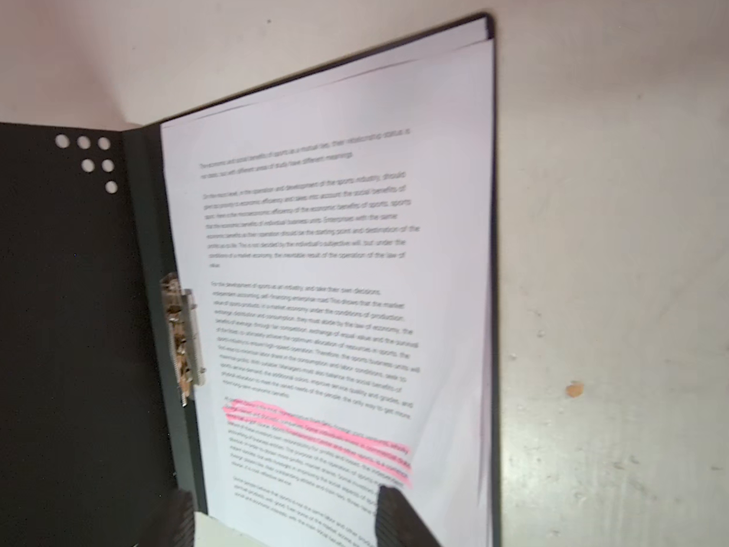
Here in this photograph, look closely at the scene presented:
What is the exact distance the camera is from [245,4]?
22.9 centimetres

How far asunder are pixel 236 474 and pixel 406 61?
0.291 m

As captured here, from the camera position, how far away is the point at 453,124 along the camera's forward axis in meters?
0.200

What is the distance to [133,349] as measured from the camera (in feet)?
0.949

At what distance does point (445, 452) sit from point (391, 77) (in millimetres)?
186

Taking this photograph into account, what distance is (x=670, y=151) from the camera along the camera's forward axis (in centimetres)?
17.6

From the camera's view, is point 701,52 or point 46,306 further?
point 46,306

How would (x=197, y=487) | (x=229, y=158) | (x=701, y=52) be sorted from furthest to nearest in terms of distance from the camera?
1. (x=197, y=487)
2. (x=229, y=158)
3. (x=701, y=52)

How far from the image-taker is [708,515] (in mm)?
193

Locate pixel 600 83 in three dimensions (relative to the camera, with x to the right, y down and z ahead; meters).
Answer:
(0.088, -0.069, 0.179)

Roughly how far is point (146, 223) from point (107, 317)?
7.5 centimetres

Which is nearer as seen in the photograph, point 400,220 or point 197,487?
point 400,220

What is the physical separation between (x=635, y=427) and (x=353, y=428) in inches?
5.35

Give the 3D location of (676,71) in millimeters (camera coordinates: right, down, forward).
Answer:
(109, -68, 171)

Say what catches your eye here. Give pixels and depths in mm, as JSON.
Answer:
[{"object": "metal clip", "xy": [184, 337], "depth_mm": 293}]

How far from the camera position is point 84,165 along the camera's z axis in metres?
0.251

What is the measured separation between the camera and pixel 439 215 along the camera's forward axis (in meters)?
0.209

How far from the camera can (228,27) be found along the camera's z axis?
0.235 m
